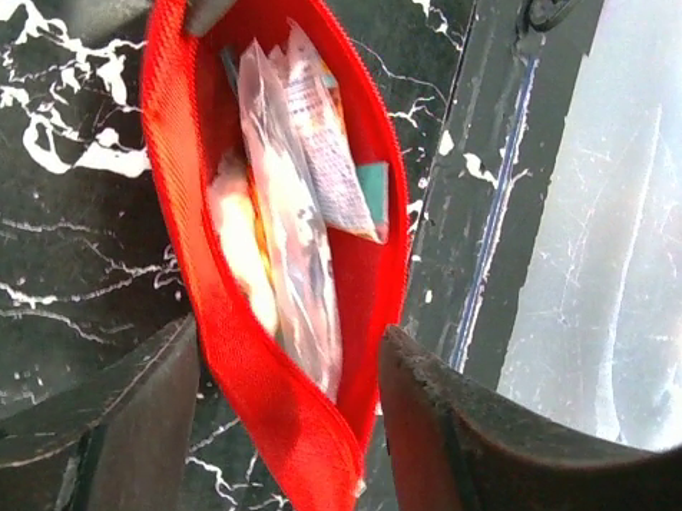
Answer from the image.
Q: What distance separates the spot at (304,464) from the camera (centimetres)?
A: 15.7
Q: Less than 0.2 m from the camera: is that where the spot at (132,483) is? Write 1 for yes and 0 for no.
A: 1
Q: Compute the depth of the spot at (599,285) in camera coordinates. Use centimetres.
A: 50.1
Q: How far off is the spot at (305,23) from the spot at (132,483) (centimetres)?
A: 12.6
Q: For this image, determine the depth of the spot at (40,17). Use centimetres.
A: 19.6
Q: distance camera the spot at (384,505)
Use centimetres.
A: 36.0
